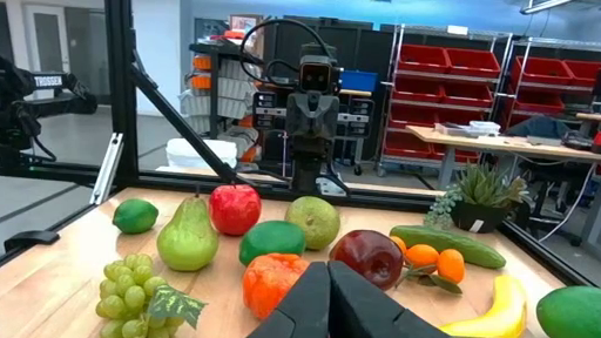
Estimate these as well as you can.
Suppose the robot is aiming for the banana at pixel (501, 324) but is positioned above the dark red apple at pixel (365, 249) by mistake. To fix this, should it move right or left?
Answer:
Right.
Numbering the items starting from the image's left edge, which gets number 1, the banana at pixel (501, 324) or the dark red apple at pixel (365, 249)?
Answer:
The dark red apple.
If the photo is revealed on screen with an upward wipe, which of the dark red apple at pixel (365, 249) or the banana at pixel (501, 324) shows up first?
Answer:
The banana.
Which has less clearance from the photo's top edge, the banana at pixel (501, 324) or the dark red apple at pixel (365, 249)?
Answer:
The dark red apple.
